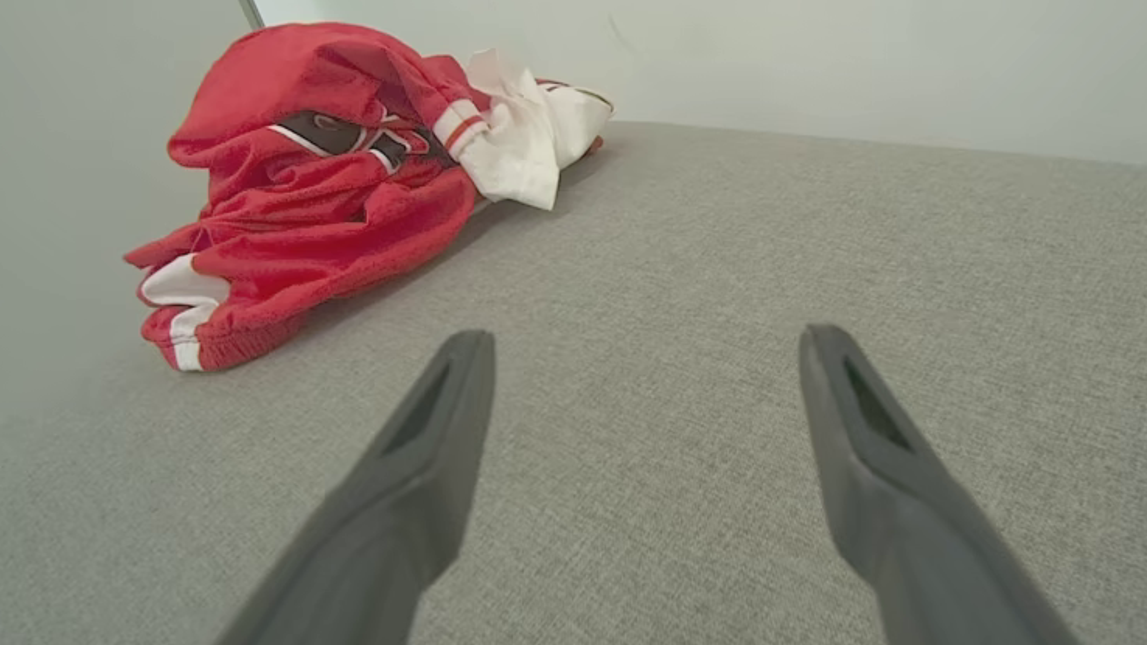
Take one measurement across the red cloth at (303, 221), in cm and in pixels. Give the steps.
Actual size: about 16.2 cm
Edges: (251, 357), (376, 31)
Apparent size = sqrt((376 - 251)^2 + (357 - 31)^2) = 349 px
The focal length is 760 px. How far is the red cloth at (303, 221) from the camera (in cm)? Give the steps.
Depth = focal length * actual size / apparent size = 760 * 16.2 / 349 = 35.3 cm
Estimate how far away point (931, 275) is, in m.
0.272
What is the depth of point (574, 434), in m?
0.245
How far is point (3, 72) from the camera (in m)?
0.793
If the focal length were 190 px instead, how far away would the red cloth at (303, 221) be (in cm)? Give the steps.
Depth = focal length * actual size / apparent size = 190 * 16.2 / 349 = 8.8 cm
